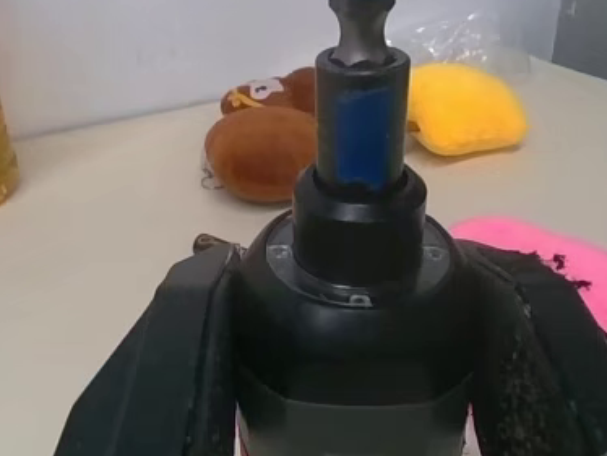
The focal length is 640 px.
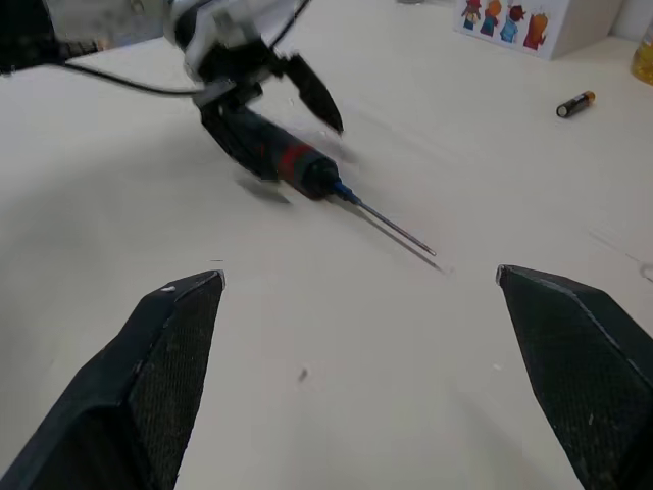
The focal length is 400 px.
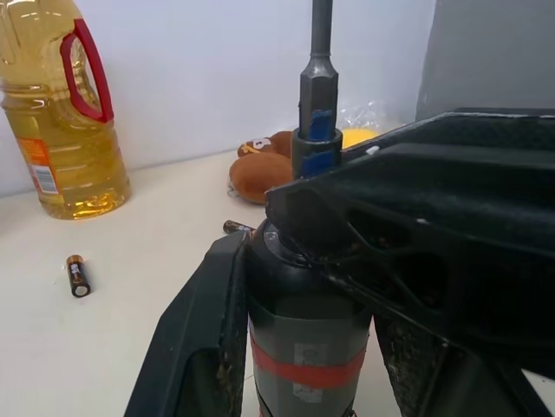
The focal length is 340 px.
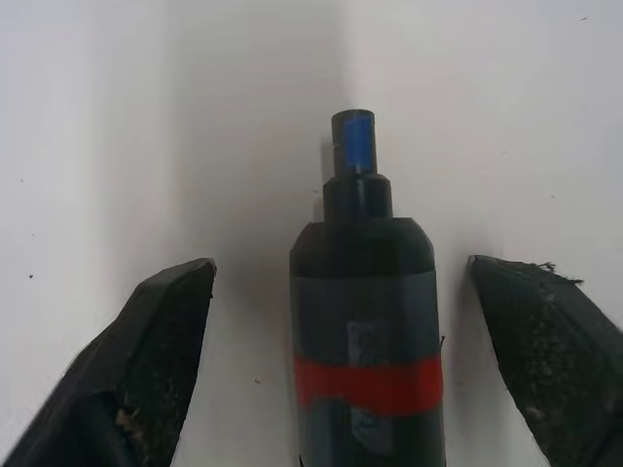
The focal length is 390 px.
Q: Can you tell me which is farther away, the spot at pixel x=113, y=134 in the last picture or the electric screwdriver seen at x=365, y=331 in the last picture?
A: the spot at pixel x=113, y=134 in the last picture
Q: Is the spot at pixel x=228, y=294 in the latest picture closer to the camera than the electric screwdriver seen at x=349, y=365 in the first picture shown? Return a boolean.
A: false
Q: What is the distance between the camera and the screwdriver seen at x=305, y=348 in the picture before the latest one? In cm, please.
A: 8.0cm
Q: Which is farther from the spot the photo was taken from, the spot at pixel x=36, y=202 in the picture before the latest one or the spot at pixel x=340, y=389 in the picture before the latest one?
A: the spot at pixel x=36, y=202 in the picture before the latest one
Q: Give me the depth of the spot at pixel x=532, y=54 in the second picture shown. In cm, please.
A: 51.6cm
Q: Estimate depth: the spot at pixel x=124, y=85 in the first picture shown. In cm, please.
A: 51.8cm
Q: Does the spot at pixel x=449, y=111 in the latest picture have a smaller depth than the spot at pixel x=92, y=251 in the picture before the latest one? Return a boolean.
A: true
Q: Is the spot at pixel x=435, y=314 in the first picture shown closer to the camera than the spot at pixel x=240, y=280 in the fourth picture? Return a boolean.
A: true
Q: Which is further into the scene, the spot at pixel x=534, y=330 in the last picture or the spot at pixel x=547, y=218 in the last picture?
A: the spot at pixel x=547, y=218 in the last picture
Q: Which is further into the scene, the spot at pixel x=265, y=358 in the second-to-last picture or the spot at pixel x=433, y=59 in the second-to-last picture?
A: the spot at pixel x=433, y=59 in the second-to-last picture
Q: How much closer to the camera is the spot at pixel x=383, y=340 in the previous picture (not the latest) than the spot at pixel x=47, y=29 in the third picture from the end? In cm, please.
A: 17.5cm
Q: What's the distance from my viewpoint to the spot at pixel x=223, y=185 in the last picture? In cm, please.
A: 10.6cm
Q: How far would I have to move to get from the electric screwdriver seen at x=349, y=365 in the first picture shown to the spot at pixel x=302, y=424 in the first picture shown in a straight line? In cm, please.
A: 1.1cm
